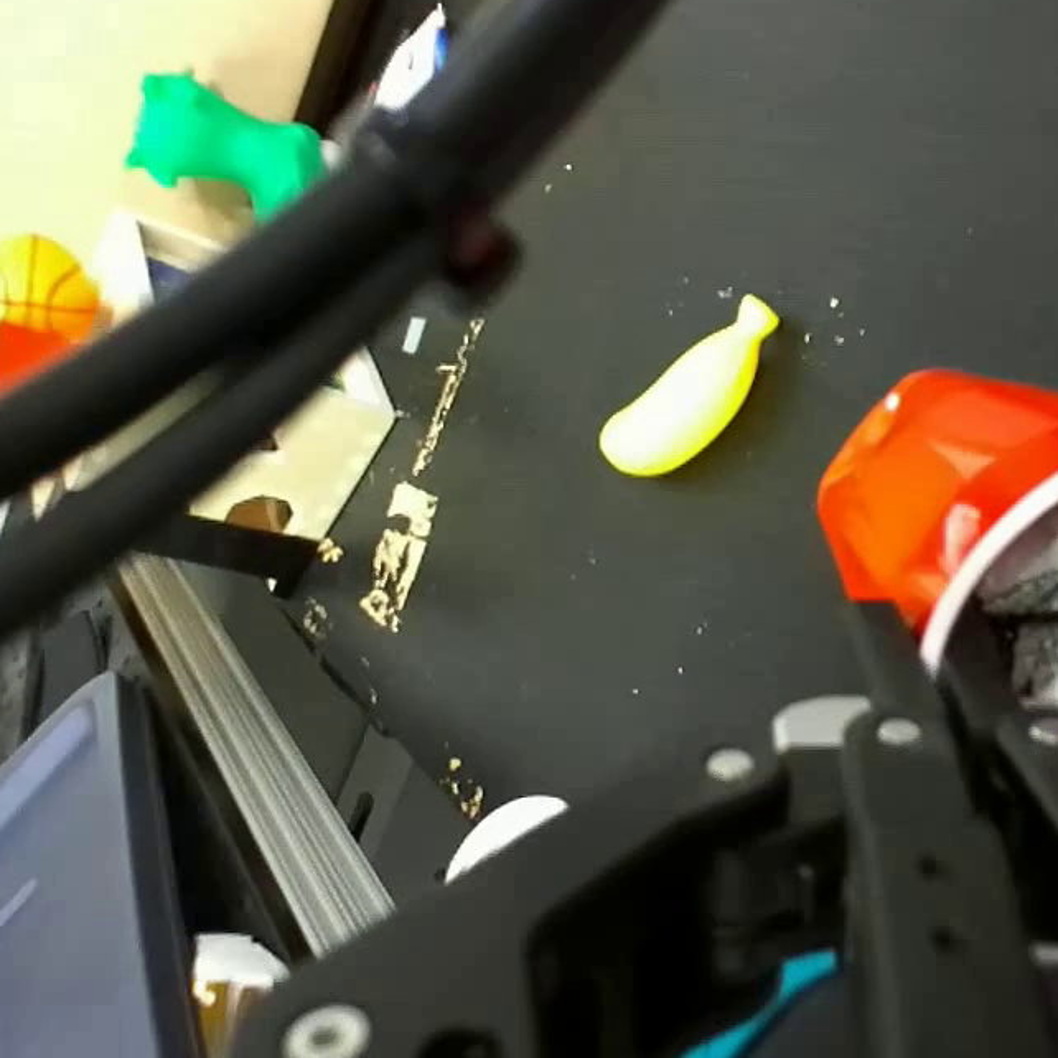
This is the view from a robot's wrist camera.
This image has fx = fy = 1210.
[request] What is the longest measurement of the yellow banana near (653, 434)? Tell me briefly.
[reply] About 85 mm.
[request] How wide does the yellow banana near (653, 434) measure? Tell me briefly.
[reply] Just about 32 mm.
